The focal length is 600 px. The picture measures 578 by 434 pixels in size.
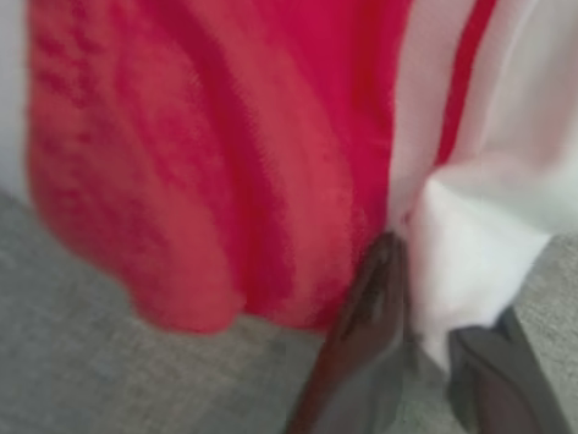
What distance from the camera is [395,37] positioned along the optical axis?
0.088m

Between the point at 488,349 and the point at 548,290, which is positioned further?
the point at 548,290

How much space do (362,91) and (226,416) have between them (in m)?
0.053

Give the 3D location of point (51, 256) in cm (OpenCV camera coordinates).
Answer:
(-3.1, 0.5, 8.7)

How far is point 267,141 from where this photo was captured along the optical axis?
0.086m

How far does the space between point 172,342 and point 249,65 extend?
0.041m

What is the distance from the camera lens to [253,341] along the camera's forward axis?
9.3 centimetres

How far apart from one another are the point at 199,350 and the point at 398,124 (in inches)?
1.75

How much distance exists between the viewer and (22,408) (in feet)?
0.287

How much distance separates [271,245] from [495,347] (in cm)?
3.5

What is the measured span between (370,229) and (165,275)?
1.21 inches

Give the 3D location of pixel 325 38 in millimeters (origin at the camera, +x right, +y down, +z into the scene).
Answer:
(6, -27, 89)

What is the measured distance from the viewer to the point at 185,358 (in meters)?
0.091

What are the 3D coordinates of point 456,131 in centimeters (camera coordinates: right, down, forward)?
(2.5, -1.3, 8.6)

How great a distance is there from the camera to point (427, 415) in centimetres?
9.9

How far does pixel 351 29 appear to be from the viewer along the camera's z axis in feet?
0.295

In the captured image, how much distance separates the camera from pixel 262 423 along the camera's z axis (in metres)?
0.094

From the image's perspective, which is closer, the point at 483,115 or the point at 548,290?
the point at 483,115

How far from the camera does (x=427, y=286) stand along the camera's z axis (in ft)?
0.272

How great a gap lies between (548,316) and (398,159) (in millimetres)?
43
